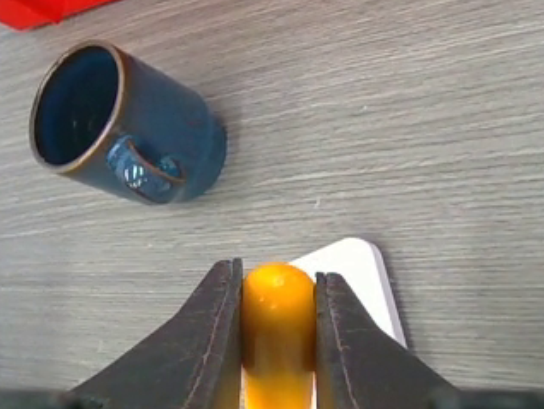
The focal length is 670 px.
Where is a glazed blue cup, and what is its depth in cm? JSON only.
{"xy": [115, 127], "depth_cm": 28.3}
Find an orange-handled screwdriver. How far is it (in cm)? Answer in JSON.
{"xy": [279, 293], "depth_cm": 13.1}
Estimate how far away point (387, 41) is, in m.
0.311
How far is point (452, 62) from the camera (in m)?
0.289
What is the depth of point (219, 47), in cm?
37.3
